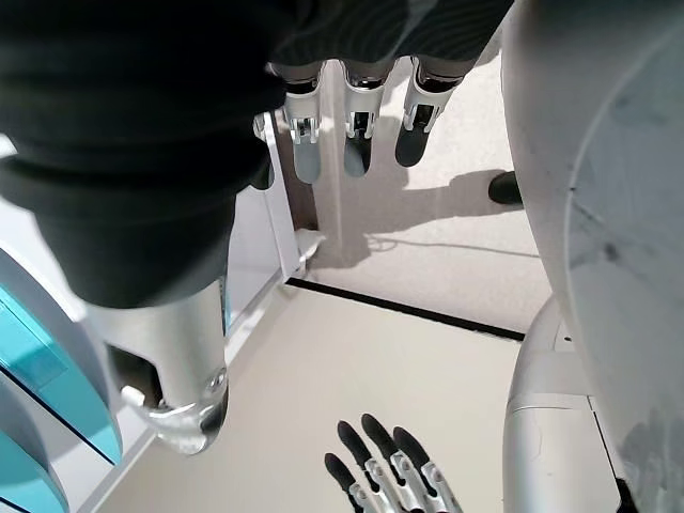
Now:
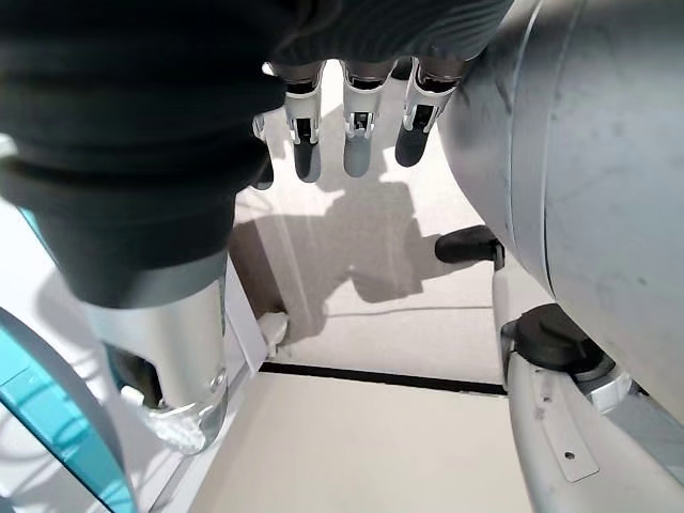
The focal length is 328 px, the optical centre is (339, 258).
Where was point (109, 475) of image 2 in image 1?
hidden
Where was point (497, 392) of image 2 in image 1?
[511, 337]
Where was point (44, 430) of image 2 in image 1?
hidden
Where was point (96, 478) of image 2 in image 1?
hidden
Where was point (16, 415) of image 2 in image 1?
hidden
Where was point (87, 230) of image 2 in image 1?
on the gripper
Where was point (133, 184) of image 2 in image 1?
on the gripper
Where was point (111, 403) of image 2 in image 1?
hidden
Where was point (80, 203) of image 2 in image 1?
on the gripper
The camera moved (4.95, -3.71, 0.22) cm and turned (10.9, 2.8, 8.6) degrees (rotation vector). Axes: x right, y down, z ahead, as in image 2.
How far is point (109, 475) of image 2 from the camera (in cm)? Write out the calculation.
In image 1: hidden, so can't triangulate
Depth by eye ≈ 42.4 cm
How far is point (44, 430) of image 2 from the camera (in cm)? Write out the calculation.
In image 1: hidden, so can't triangulate
Depth by eye ≈ 35.5 cm
